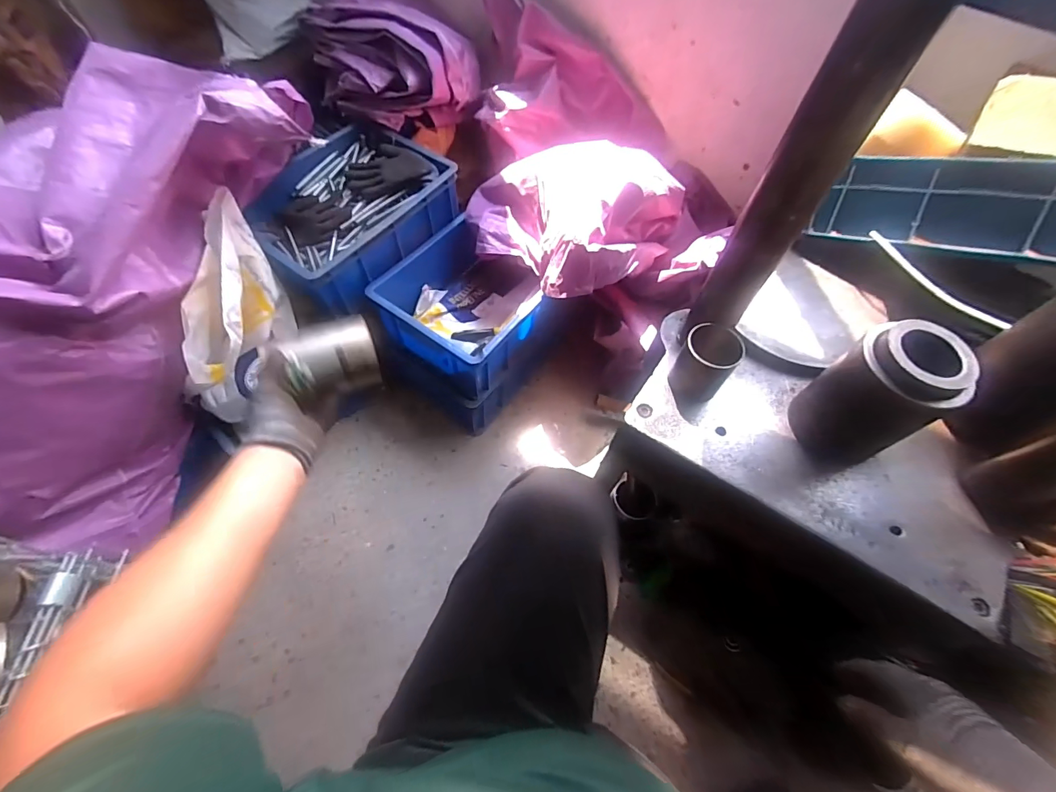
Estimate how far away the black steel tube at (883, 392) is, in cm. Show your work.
Endpoints: (793, 435), (964, 340)
True size ≈ 23.2 cm
Size in the image = √((964 - 793)² + (435 - 340)²) = 196 px
Focal length ≈ 450 px
Distance from the camera = focal length × true size / size in the image = 450 × 23.2 / 196 = 53.3 cm
